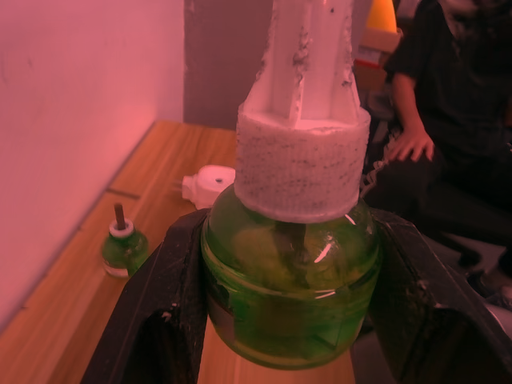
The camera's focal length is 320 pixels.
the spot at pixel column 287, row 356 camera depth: 7.1 cm
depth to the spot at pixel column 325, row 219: 6.3 cm
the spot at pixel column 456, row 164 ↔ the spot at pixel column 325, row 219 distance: 103.6 cm
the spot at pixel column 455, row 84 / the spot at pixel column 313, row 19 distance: 100.8 cm
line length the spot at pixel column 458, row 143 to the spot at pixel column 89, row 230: 95.8 cm
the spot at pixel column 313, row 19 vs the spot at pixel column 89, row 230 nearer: the spot at pixel column 313, row 19
